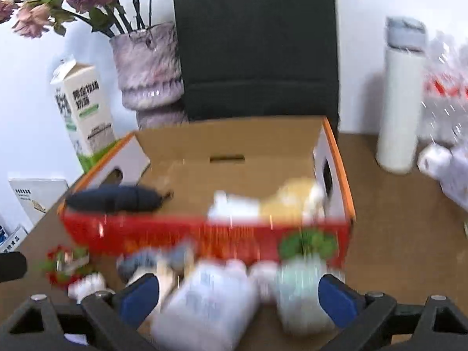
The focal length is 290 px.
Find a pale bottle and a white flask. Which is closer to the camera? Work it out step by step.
Pale bottle: pixel (208, 310), depth ≈ 21.2 cm
White flask: pixel (401, 100), depth ≈ 33.3 cm
Compare the depths: 21.2 < 33.3
Answer: pale bottle
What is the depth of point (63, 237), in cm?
36.7
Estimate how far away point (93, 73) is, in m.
0.403
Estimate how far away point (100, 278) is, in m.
0.282
